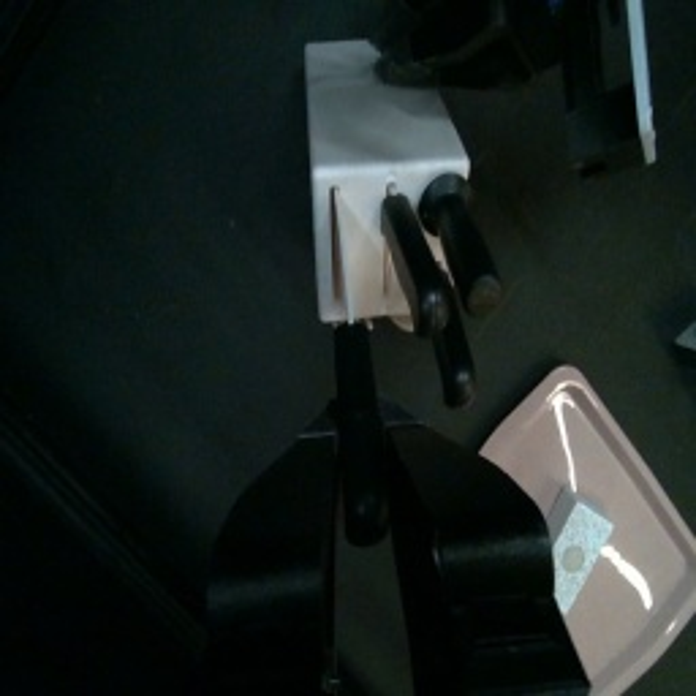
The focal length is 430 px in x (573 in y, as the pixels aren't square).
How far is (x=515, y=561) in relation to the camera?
72 millimetres

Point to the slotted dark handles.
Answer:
(414,259)

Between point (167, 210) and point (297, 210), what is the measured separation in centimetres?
9.3

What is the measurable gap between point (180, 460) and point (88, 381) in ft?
0.27

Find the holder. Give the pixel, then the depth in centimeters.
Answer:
(379, 164), 19.1 centimeters

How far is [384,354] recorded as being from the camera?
325 mm

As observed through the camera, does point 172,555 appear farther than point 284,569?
Yes

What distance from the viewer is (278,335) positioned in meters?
0.32

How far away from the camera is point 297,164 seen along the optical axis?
0.30 metres

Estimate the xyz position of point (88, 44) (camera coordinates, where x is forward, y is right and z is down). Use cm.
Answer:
(28.4, -17.6, -15.5)

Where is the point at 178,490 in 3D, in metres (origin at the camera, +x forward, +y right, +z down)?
(0.337, -0.136, 0.083)

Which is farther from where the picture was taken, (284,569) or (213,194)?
(213,194)

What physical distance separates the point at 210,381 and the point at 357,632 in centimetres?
20.1

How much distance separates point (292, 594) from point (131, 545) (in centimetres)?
32.2

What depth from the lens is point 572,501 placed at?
1.074 ft

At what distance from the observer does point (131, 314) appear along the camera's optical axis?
314mm

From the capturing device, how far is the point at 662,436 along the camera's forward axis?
344 millimetres

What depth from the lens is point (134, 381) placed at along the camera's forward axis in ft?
1.06

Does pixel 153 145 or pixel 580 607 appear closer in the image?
pixel 153 145
